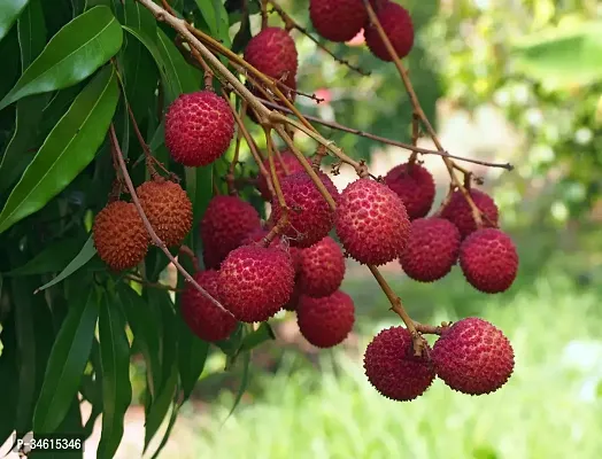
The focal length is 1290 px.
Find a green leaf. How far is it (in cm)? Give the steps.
Pixel: (67, 363)
Opposite edges: (43, 432), (92, 289)
Apparent size = sqrt((92 - 43)^2 + (432 - 289)^2) = 151 px
Actual size: about 7.4 cm
Depth = focal length * actual size / apparent size = 1290 * 7.4 / 151 = 63.2 cm
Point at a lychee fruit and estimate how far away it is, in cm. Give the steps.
Pixel: (371, 222)
Opposite edges: (357, 179), (386, 262)
Apparent size = sqrt((386 - 357)^2 + (262 - 179)^2) = 88 px
Actual size: about 3.4 cm
Depth = focal length * actual size / apparent size = 1290 * 3.4 / 88 = 49.8 cm
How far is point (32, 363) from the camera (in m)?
0.694
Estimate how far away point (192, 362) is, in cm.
70.7
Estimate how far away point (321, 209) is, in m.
0.529
